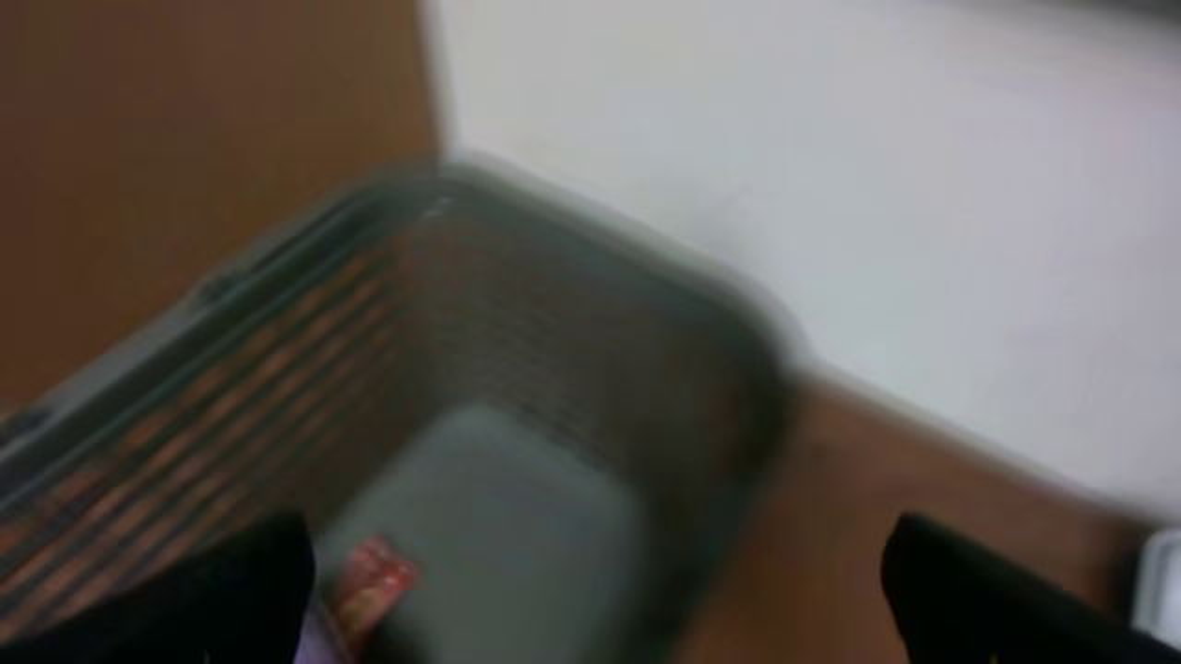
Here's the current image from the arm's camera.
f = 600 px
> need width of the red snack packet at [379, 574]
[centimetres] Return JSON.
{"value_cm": 4.5}
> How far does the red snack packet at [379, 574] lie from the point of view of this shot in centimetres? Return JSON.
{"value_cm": 47.1}
